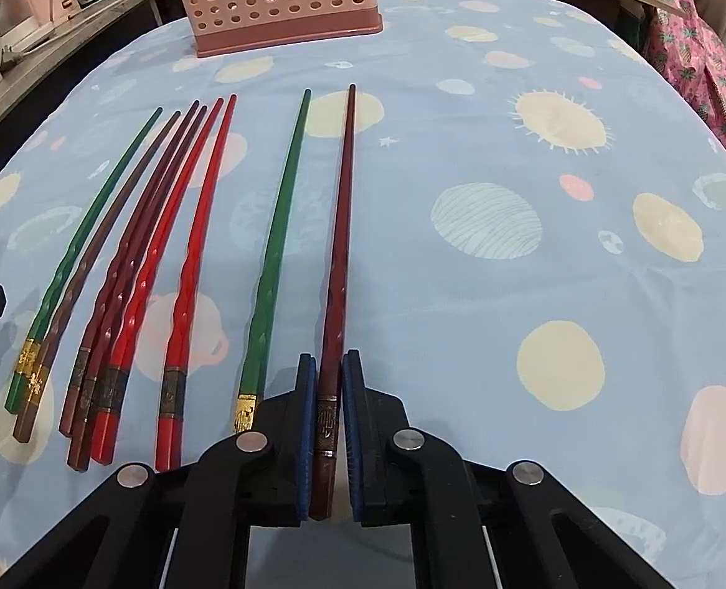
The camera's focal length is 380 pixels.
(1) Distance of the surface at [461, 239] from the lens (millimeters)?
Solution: 157 mm
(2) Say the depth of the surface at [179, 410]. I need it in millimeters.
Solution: 123 mm
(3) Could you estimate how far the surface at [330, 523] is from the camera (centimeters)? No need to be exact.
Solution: 10 cm
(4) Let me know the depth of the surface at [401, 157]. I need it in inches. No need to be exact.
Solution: 7 in
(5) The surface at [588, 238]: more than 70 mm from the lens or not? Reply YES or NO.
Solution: YES
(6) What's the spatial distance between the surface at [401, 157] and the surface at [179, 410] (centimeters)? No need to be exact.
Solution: 15 cm
